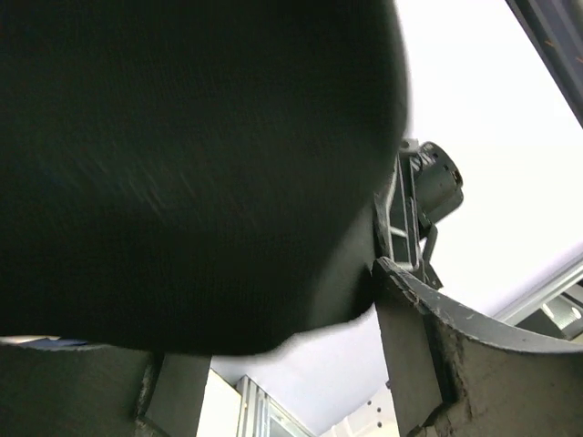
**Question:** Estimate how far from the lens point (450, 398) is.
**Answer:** Along the camera's viewing axis, point (450, 398) is 7.4 centimeters out.

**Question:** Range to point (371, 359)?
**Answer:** In camera coordinates, point (371, 359) has a depth of 88.0 centimeters.

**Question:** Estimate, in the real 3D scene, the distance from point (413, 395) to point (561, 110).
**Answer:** distance from point (413, 395) to point (561, 110) is roughly 85.4 centimeters

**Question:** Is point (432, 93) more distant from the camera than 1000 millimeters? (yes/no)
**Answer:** No.

